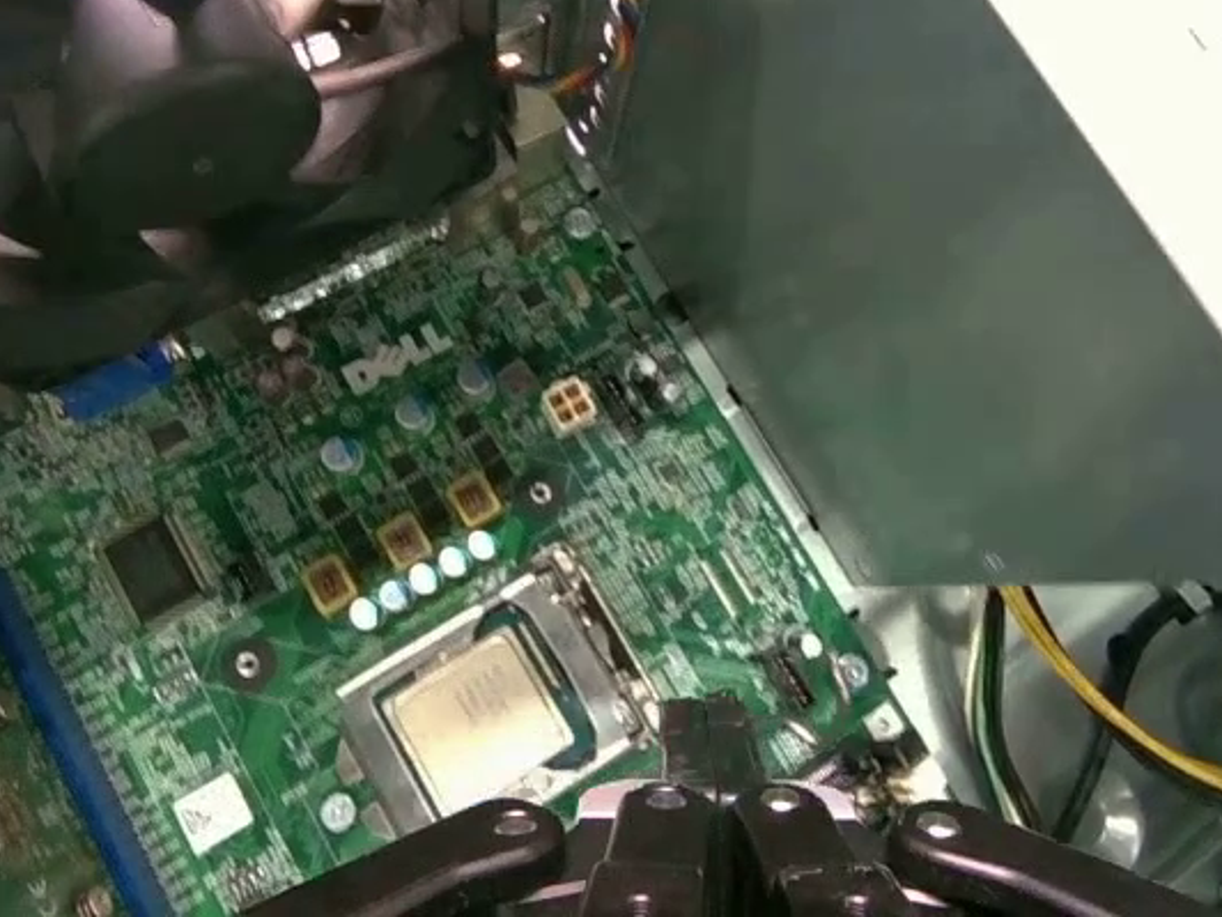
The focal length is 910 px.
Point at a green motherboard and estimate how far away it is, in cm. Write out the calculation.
Location: (389, 571)
Opposite edges: (87, 737), (737, 439)
Apparent size = sqrt((737 - 87)^2 + (737 - 439)^2) = 715 px
Actual size ≈ 16.0 cm
Distance = focal length * actual size / apparent size = 910 * 16.0 / 715 = 20.4 cm
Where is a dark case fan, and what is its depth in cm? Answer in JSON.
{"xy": [134, 159], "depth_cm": 12.0}
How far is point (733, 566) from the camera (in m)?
0.224
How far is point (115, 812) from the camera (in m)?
0.187
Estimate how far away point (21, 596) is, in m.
0.197
